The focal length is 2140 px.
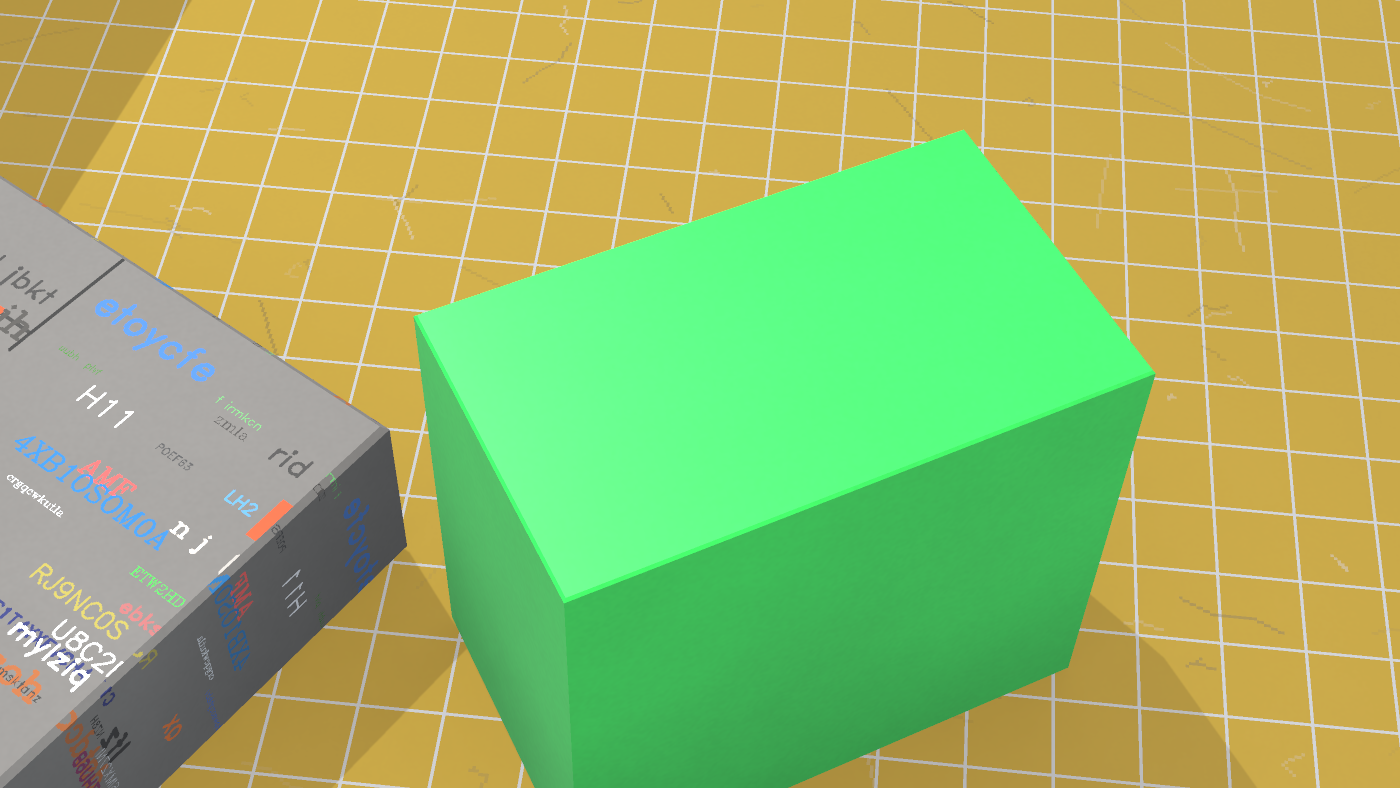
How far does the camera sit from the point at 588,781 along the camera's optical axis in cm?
24.1

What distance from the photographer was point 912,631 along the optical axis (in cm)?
25.0

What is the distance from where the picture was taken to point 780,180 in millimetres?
332

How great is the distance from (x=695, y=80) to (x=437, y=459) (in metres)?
0.116

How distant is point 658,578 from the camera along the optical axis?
0.215 meters

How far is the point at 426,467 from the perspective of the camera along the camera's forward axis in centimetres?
29.6

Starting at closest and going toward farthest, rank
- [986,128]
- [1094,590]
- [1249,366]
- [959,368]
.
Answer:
[959,368] → [1094,590] → [1249,366] → [986,128]

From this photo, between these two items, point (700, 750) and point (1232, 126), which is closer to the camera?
point (700, 750)

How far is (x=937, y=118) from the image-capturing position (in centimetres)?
34.1

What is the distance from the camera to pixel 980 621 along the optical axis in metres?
0.256

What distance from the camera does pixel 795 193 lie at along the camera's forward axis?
0.246 m

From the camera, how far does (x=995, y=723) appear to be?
27.3 centimetres

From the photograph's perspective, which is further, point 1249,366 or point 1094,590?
point 1249,366

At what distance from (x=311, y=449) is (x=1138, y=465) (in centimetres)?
11.5

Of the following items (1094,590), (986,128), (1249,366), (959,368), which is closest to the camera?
(959,368)

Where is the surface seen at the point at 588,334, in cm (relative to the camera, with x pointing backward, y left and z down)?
(-23.2, 1.2, -0.6)

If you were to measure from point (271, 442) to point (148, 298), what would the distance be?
0.098 ft

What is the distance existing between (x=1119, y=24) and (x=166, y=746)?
196mm

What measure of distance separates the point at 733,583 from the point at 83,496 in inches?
3.40

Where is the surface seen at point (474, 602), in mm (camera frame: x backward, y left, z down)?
(-260, 27, 25)

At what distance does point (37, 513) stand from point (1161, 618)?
144 mm

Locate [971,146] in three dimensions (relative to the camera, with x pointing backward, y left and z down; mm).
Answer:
(-251, -32, -29)
